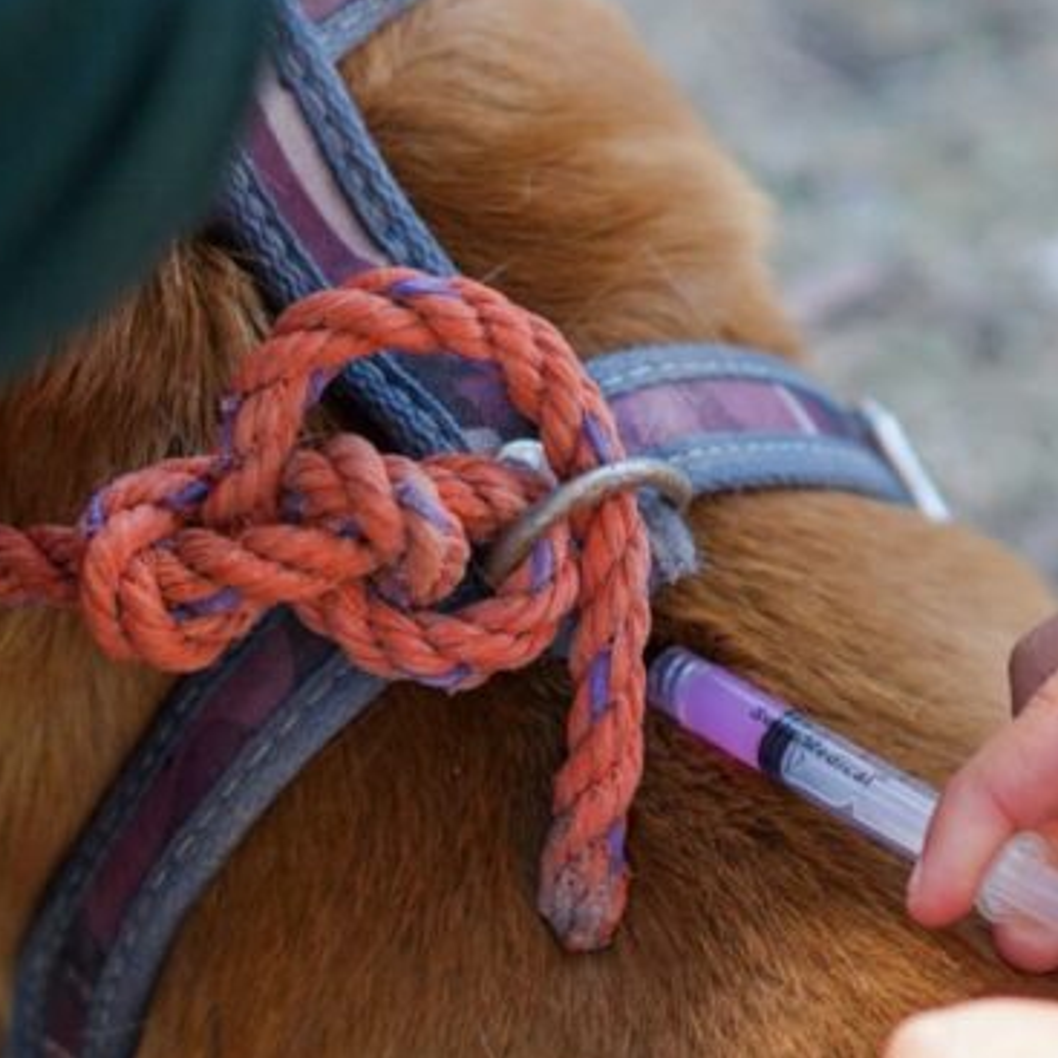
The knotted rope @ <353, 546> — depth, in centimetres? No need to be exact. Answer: Somewhere near 83cm.
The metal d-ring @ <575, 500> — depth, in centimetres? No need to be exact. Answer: Somewhere near 85cm.
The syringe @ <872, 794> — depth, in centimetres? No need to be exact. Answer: Somewhere near 90cm.
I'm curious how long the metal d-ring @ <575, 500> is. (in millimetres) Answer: About 45mm, I think.
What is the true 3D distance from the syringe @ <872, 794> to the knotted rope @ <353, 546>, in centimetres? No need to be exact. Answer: The distance is about 13cm.
